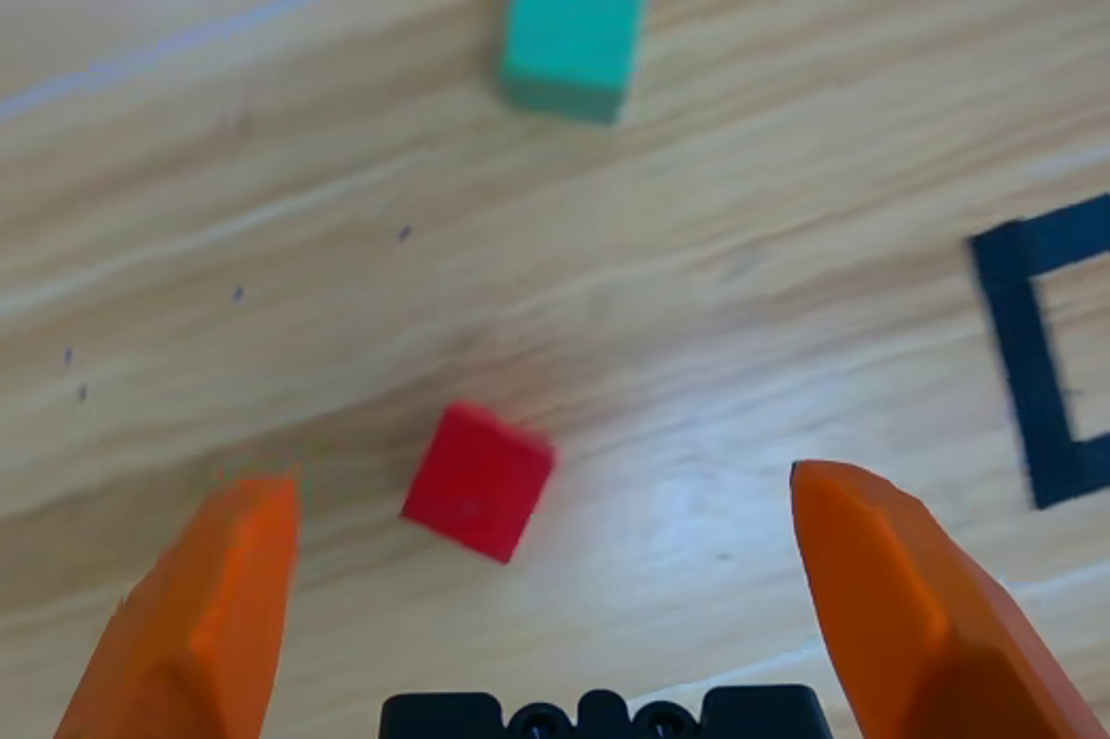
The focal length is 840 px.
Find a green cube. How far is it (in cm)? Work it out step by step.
Position in the image: (571, 26)
Endpoints: (505, 18), (637, 41)
Size in the image = √((637 - 505)² + (41 - 18)²) = 134 px
Actual size ≈ 4.1 cm
Distance from the camera = focal length · actual size / size in the image = 840 · 4.1 / 134 = 25.7 cm
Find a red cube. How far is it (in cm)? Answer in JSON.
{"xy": [478, 480], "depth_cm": 27.1}
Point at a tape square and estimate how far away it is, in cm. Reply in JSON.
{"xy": [1026, 374], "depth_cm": 29.8}
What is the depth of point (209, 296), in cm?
30.9
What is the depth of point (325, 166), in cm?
30.1
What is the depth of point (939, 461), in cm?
30.4
